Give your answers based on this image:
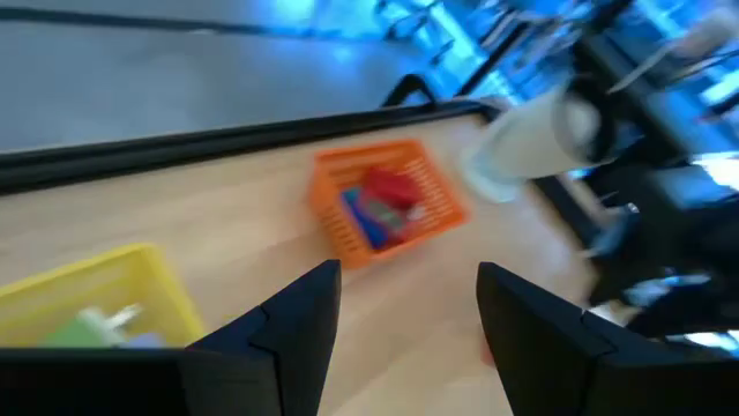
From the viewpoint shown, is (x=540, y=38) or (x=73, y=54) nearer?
(x=73, y=54)

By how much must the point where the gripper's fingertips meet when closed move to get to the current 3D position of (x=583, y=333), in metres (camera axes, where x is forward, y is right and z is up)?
(-0.045, 0.026, -0.002)

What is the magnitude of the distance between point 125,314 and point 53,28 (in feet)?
5.420

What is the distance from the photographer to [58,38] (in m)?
1.315

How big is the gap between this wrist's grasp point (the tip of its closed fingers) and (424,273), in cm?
30.7

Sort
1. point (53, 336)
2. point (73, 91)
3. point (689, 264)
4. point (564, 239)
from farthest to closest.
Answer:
point (73, 91), point (564, 239), point (689, 264), point (53, 336)

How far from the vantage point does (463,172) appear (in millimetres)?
550

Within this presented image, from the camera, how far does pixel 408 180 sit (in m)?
0.424

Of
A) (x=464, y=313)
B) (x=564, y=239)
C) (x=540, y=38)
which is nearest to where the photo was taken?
(x=464, y=313)

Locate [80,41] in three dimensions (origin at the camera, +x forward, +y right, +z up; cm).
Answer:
(135.4, -107.2, 62.5)

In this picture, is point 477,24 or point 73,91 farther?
point 477,24

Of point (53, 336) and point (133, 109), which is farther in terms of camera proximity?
point (133, 109)

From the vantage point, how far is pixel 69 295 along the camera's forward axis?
0.666ft

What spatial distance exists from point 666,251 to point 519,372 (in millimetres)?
244

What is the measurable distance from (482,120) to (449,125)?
0.343 ft

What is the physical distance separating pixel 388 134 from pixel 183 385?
0.491 meters

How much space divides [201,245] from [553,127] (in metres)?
0.383

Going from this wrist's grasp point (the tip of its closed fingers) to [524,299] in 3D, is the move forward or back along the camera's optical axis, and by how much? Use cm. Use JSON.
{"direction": "back", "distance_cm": 3.0}

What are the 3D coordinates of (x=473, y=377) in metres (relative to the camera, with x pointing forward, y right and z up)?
(0.368, 0.100, -0.163)

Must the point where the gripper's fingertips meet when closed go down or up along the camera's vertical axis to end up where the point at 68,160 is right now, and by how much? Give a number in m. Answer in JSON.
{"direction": "up", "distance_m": 0.057}

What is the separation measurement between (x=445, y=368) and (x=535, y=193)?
400 mm

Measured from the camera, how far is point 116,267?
0.699 ft

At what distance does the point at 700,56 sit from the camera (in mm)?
1116

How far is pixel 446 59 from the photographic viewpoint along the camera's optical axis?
294.1 cm

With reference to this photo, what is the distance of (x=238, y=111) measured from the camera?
61.78 inches

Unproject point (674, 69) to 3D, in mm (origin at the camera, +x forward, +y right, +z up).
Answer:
(1149, 938, 441)

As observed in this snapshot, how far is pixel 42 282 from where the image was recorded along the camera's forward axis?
0.187m
